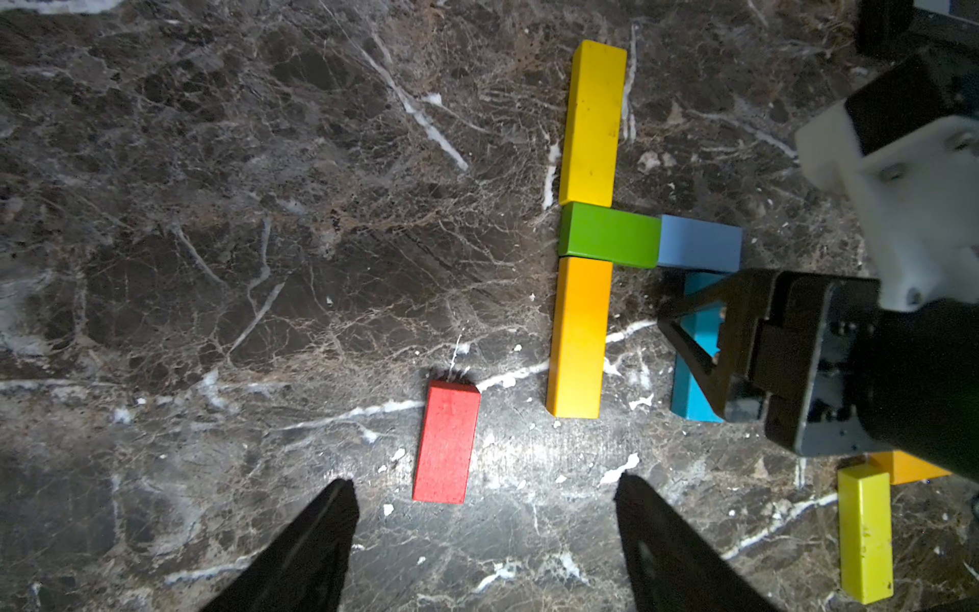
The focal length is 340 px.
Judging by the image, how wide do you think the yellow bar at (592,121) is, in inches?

Around 1.3 inches.

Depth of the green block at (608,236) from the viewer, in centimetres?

Around 20.8 centimetres.

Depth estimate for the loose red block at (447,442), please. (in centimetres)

Around 19.4 centimetres.

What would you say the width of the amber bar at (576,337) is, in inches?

Around 1.3 inches.

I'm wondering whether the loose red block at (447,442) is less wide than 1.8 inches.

Yes.

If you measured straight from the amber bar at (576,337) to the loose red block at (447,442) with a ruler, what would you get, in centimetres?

Around 9.4 centimetres.

